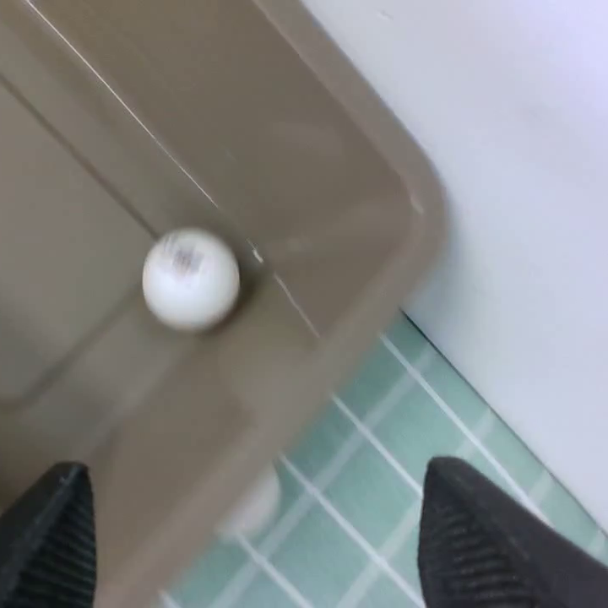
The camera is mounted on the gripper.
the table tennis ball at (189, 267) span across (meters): 0.04
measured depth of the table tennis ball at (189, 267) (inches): 12
